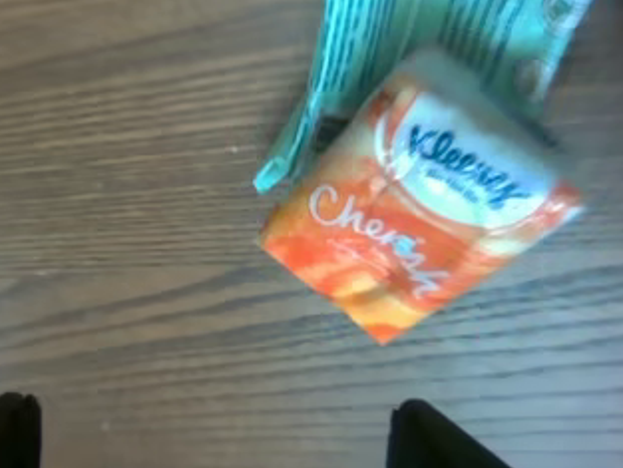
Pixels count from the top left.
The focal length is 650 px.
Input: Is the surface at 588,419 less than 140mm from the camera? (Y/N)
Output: N
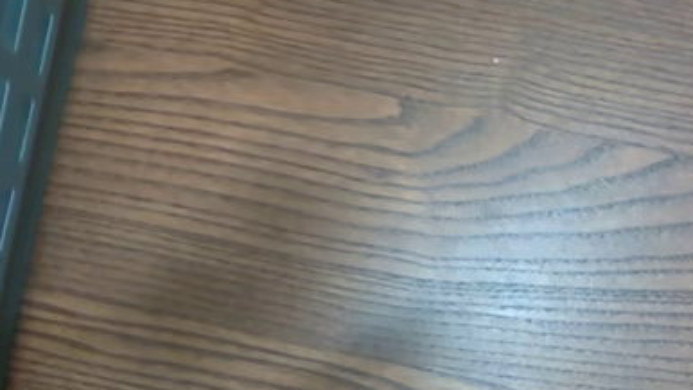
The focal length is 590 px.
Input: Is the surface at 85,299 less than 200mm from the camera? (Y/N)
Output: N
